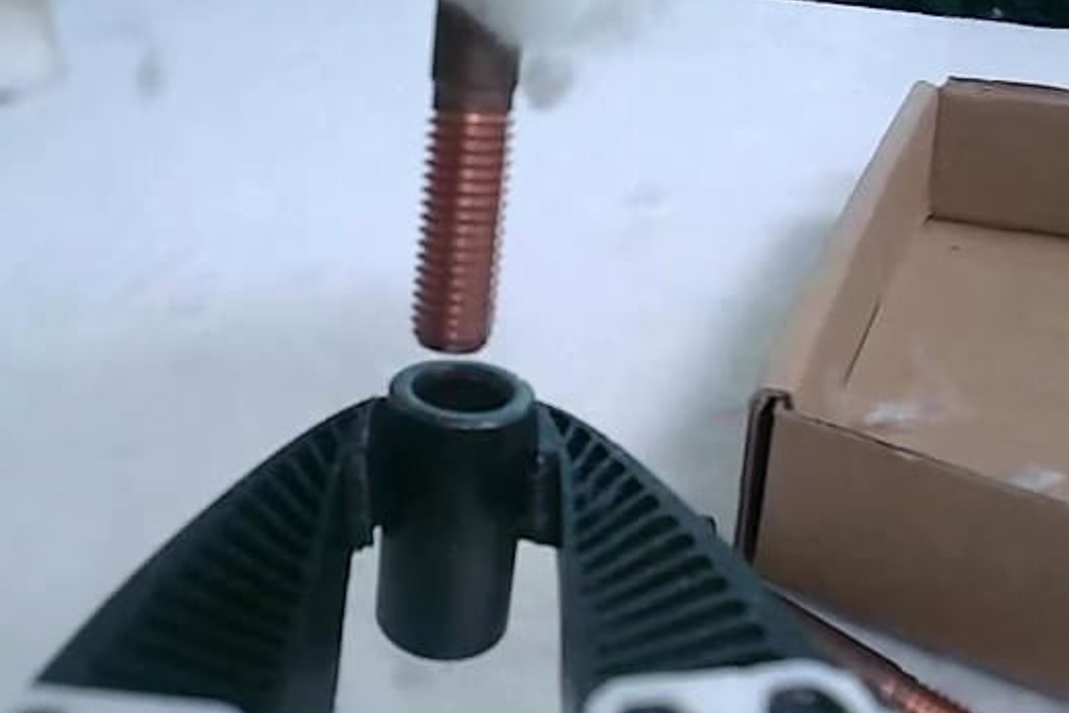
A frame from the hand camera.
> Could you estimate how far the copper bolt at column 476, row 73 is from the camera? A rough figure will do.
Around 0.09 metres
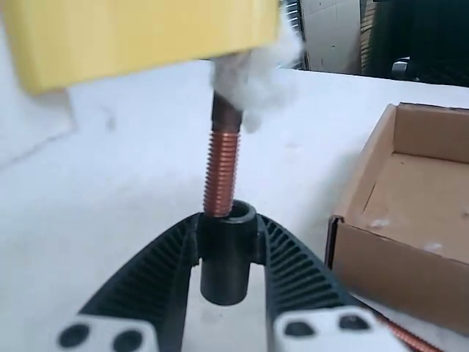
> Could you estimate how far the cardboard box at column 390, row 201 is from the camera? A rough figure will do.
Around 0.23 metres
